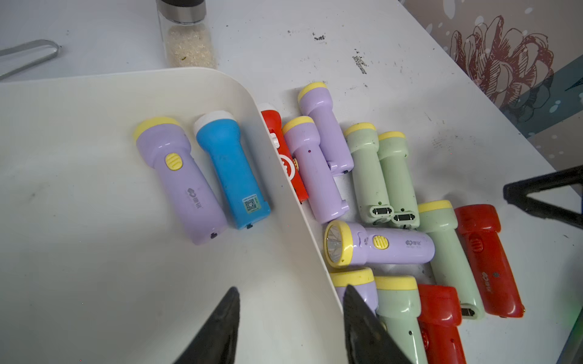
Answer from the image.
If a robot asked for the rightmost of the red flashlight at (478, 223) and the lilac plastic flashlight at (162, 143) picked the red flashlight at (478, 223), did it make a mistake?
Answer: No
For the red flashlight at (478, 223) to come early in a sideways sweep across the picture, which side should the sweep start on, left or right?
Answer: Right
